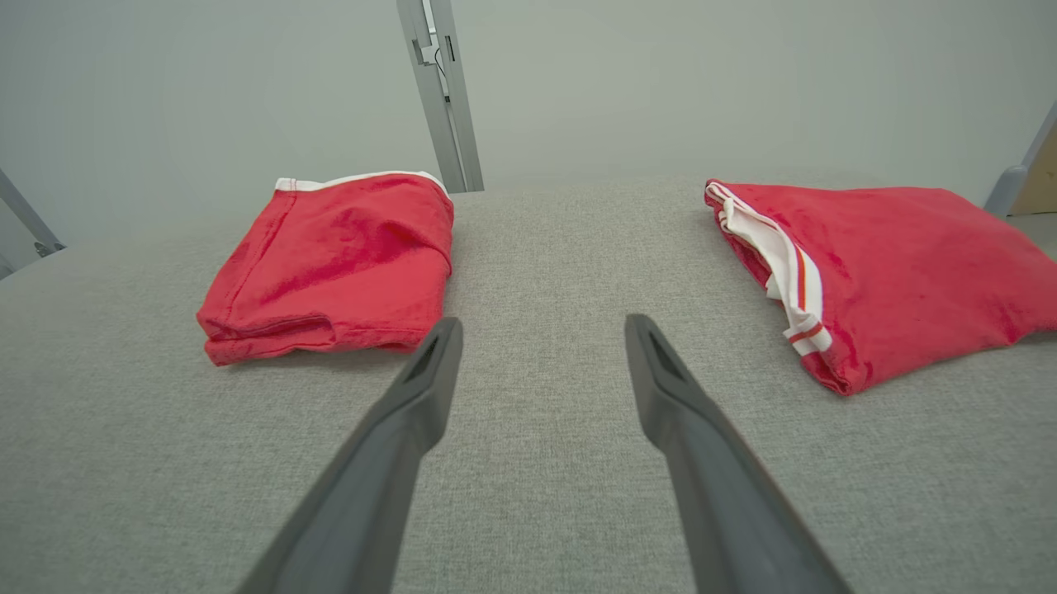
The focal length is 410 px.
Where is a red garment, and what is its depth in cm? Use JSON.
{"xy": [328, 285], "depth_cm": 26.3}
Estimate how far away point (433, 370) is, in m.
0.089
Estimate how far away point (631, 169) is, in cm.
73.2
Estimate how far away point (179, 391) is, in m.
0.245
